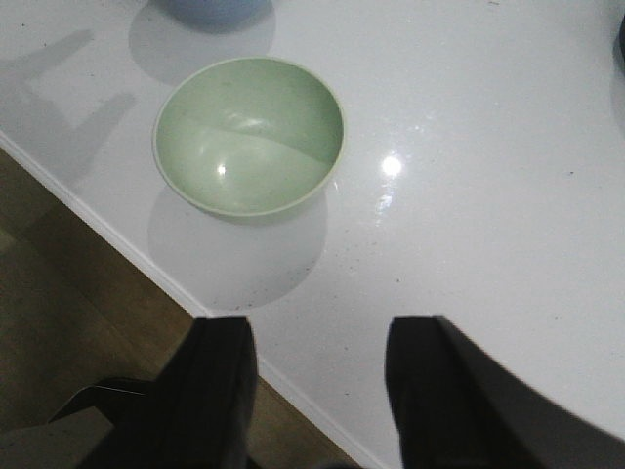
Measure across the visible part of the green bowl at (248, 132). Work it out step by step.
Actual size ≈ 13.0 cm
Edges: (153, 136), (342, 136)
Size in pixels = 342 − 153 = 189 px
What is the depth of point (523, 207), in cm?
37.4
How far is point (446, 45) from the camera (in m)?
0.448
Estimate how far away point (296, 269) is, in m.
0.353
